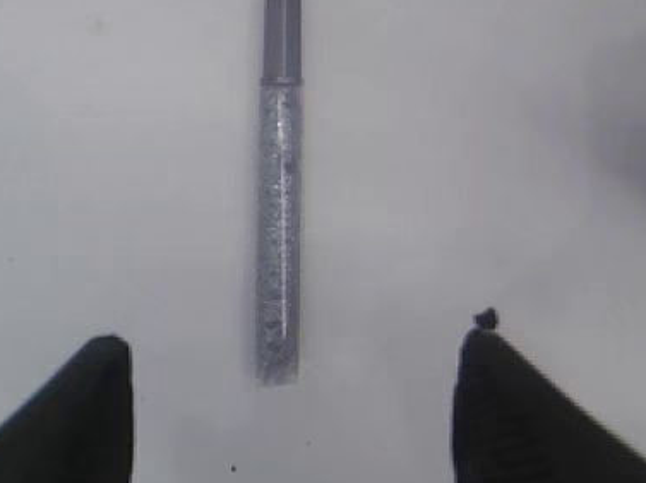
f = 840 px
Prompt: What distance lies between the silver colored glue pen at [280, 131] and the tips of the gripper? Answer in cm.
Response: 15.8 centimetres.

